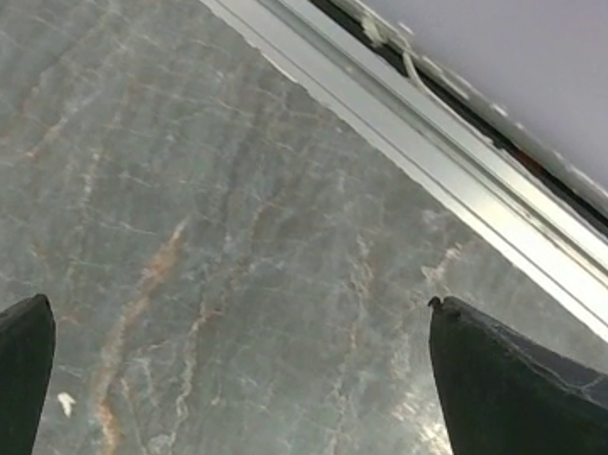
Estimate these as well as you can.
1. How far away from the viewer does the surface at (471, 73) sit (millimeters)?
Roughly 346 mm from the viewpoint.
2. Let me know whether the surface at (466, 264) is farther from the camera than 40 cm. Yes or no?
no
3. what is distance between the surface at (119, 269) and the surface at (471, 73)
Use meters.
It's about 0.201 m.
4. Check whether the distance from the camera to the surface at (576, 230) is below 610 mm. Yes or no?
yes
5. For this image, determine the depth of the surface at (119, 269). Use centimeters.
Somewhere near 30.2 cm.
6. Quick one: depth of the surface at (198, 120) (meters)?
0.310 m or so.
